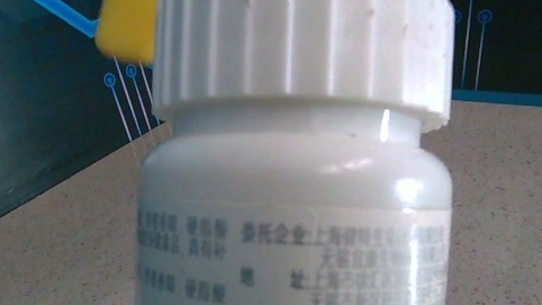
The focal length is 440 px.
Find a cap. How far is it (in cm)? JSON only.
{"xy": [321, 23], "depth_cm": 4.5}
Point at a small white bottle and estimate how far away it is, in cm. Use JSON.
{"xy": [296, 203], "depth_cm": 4.5}
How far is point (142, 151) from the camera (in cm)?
56.5
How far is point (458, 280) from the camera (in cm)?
30.4
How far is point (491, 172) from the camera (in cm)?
41.4
